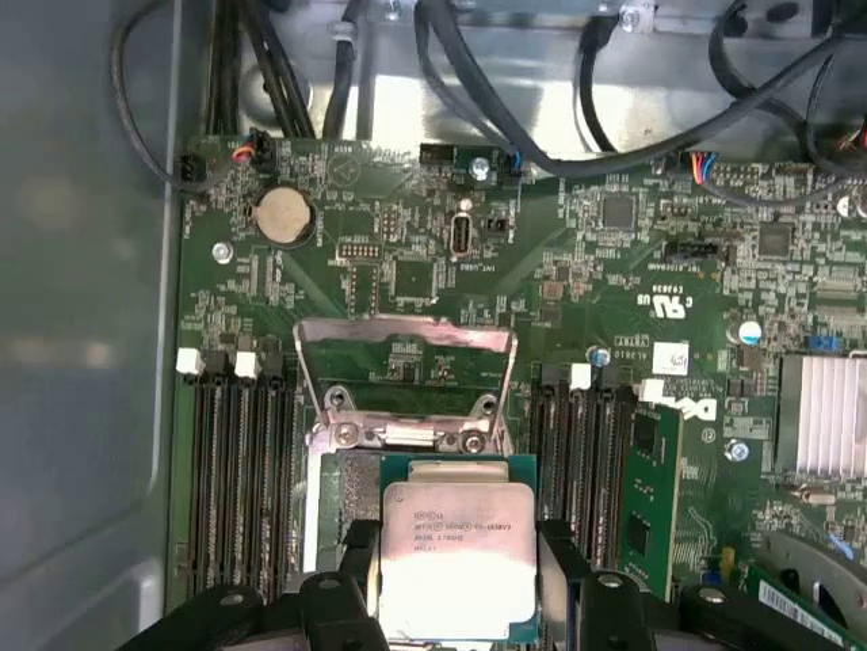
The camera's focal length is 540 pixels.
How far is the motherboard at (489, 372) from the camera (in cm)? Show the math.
Real span ~ 23.8 cm
Edges: (182, 372), (858, 372)
Span in the image = 858 - 182 = 676 px
Depth = focal length * real span / span in the image = 540 * 23.8 / 676 = 19.0 cm
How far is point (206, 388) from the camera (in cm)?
19.7
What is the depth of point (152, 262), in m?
0.19
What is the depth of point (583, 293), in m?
0.20
